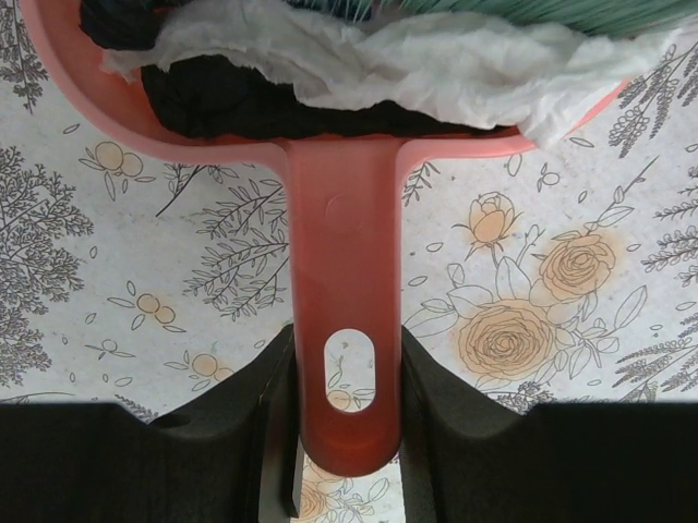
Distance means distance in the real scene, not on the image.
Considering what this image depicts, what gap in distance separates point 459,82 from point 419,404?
6.3 cm

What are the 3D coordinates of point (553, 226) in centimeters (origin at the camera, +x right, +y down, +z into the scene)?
(7.3, -1.3, 16.5)

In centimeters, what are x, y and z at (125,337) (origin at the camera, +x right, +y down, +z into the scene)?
(-9.5, 3.2, 20.0)

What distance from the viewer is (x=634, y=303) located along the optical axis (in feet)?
0.587

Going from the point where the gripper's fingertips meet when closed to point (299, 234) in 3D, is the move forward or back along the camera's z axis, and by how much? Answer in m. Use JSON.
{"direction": "back", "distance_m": 0.041}

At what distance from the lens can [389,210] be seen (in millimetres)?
106

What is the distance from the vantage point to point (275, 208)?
0.550 ft

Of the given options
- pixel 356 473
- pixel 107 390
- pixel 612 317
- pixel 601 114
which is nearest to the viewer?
pixel 356 473

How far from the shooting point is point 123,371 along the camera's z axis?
209 millimetres

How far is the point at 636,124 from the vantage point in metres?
0.147

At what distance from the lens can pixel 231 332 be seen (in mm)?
196

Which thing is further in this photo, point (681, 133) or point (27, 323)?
point (27, 323)

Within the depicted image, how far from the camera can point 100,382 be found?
214 millimetres

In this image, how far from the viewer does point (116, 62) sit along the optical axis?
111 mm

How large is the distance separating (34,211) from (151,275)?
0.153 feet

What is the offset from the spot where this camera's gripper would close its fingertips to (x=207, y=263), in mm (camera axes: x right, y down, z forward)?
(-54, -20, 31)

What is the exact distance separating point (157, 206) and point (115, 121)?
0.065 metres

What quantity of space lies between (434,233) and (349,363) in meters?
0.069

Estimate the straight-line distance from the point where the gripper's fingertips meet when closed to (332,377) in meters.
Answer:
0.063

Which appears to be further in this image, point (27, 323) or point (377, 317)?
point (27, 323)

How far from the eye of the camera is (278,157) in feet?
0.345

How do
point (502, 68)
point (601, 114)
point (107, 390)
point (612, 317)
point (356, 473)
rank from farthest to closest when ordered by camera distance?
point (107, 390) → point (612, 317) → point (601, 114) → point (356, 473) → point (502, 68)

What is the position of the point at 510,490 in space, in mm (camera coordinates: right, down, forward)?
(15, 21, 43)

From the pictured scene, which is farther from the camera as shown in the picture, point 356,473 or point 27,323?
point 27,323

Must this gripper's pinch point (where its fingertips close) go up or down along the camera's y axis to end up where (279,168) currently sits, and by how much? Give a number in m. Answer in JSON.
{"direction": "up", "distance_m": 0.041}

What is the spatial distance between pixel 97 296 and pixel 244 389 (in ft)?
0.433

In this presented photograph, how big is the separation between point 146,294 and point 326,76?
13.0 cm
